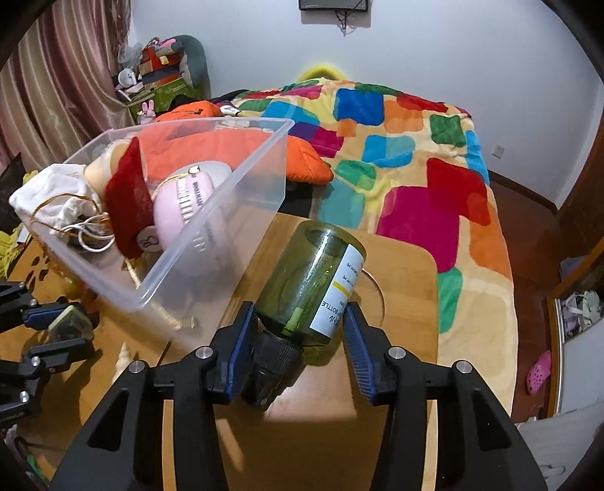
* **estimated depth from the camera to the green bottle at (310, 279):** 10.0 centimetres
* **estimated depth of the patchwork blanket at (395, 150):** 46.3 centimetres
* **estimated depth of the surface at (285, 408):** 10.3 centimetres
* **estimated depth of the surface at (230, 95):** 75.3 centimetres
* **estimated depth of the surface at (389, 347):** 7.9 centimetres
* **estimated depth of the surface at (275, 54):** 113.2 centimetres
